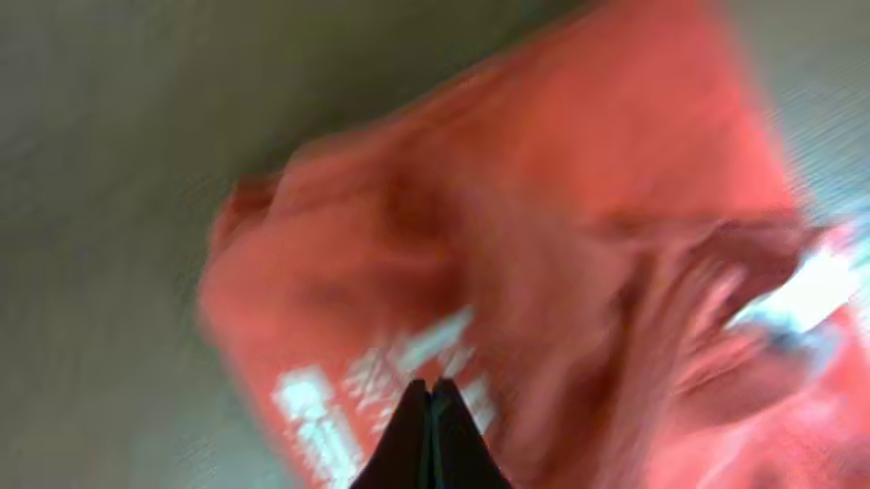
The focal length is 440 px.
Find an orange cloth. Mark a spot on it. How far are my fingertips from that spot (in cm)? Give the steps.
Where the fingertips would meet: pixel (431, 401), depth ≈ 9.5 cm
Orange cloth: pixel (560, 198), depth ≈ 16.0 cm
Ahead = object depth - fingertip depth = 16.0 - 9.5 = 6.5 cm
Right of the fingertips ≈ 4.6 cm
Down from the fingertips ≈ -5.0 cm
Straight-line distance = √(ahead² + right² + down²) = √(6.5² + 4.6² + (-5.0)²) = 9.4 cm
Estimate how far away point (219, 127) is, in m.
0.16
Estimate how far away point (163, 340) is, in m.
0.17
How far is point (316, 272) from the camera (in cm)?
15.5
